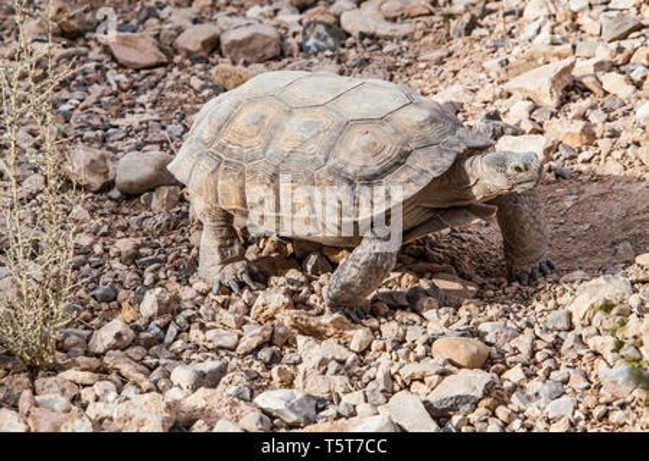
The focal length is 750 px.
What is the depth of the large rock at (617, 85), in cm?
641.8
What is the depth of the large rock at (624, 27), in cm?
693.8
